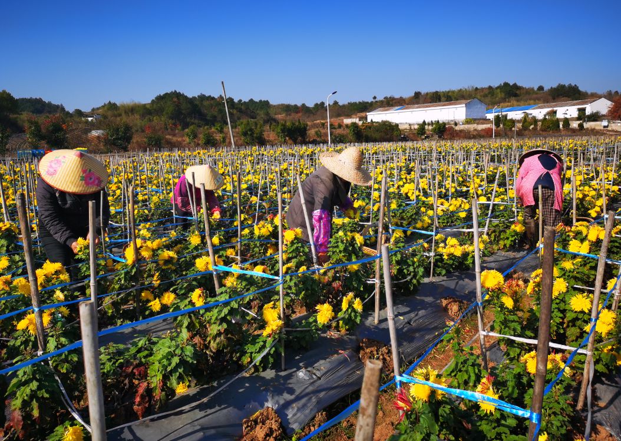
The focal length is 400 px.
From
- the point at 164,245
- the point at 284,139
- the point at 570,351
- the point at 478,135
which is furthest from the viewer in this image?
the point at 478,135

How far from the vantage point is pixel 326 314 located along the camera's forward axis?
3203 millimetres

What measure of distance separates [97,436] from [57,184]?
10.7ft

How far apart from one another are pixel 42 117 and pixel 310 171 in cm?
3501

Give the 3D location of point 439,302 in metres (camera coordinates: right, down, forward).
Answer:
(1.51, 0.96, 4.73)

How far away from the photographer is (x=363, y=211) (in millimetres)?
7902

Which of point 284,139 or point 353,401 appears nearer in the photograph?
point 353,401

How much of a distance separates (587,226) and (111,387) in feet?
16.7

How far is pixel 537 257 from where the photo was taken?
6.14 m

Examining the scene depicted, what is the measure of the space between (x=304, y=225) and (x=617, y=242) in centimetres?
384

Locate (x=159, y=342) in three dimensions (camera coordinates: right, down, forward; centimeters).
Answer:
(-103, 84, 277)

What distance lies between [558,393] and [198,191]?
5347 mm

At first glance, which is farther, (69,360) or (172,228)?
(172,228)

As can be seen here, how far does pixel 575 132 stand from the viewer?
4519 cm

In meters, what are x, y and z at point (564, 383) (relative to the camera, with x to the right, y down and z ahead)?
(1.52, 0.97, 2.41)

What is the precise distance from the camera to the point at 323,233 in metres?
4.46

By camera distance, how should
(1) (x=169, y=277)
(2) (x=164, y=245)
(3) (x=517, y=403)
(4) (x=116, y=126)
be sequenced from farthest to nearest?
(4) (x=116, y=126)
(2) (x=164, y=245)
(1) (x=169, y=277)
(3) (x=517, y=403)

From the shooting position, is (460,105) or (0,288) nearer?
(0,288)

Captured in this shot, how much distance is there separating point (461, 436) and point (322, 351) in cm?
156

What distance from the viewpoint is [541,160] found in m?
5.77

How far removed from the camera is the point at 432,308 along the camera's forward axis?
180 inches

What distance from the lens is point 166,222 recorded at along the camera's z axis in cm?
801

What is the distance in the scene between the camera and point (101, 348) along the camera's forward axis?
3074 mm
